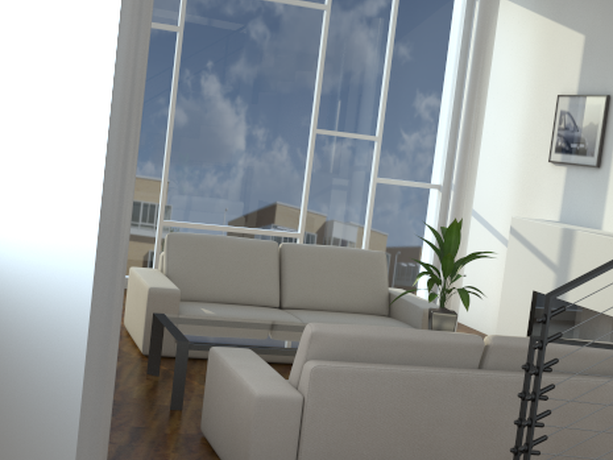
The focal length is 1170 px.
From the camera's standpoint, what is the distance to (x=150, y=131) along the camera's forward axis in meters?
7.97

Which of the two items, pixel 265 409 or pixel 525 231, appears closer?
pixel 265 409

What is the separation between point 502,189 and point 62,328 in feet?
23.2

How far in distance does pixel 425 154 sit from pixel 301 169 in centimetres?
95

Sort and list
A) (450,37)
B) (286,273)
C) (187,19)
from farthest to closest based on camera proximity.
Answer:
(450,37) → (187,19) → (286,273)

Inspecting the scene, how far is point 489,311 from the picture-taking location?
306 inches

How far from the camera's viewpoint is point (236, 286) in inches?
249

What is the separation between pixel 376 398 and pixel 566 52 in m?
3.98

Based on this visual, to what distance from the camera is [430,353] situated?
12.7 feet

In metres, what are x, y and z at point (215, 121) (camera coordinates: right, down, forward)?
(-0.62, -0.74, 8.09)

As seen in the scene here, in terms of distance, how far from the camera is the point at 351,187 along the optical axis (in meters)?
8.43

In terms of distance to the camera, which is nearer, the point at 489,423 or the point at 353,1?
the point at 489,423

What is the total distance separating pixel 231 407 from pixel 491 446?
89cm

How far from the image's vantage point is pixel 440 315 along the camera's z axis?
5.28 meters

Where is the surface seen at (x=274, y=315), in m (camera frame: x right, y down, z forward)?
(-0.16, 0.44, 5.99)

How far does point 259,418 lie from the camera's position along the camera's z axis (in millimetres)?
3672

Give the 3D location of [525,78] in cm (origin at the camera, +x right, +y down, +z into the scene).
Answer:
(143, -99, 760)

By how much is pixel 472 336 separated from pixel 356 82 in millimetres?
4660

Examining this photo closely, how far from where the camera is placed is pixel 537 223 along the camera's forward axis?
6.63m

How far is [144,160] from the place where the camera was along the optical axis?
797 cm

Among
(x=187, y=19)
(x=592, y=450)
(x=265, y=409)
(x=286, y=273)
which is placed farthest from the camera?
(x=187, y=19)

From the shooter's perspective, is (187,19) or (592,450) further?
(187,19)

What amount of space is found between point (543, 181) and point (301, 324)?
2.43 metres
